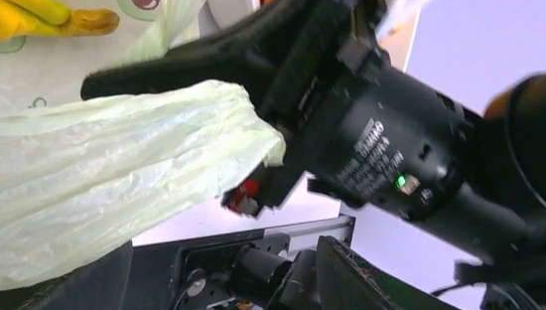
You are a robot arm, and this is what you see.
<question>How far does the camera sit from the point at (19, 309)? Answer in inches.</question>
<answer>2.9</answer>
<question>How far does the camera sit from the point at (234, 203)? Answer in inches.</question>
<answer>7.4</answer>
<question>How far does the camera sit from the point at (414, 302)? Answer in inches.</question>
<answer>3.4</answer>
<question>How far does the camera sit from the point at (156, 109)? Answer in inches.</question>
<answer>4.5</answer>
